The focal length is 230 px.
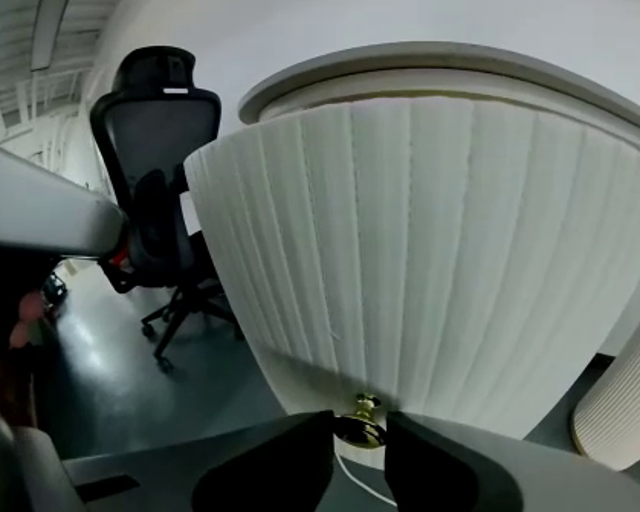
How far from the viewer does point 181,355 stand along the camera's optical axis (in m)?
0.971

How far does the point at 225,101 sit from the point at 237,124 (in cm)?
13.0

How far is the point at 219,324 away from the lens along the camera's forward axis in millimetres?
1116

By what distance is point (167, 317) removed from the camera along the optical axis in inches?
39.54

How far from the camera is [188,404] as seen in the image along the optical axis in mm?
738

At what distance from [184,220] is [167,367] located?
0.650 m

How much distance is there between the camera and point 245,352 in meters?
0.924

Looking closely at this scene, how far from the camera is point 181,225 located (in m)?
0.809

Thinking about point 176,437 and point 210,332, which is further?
point 210,332

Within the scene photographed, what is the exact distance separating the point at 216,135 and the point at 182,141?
0.165 meters

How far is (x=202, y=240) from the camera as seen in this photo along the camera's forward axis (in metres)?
0.879

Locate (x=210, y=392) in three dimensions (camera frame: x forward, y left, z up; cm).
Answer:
(77.5, 44.5, -49.9)

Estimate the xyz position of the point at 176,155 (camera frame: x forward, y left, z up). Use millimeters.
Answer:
(793, 527, 375)

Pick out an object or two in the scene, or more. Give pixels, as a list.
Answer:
- brass knob (364, 421)

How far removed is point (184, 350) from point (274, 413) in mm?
606

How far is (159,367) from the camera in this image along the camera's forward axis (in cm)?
92.4

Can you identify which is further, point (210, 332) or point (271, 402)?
point (210, 332)
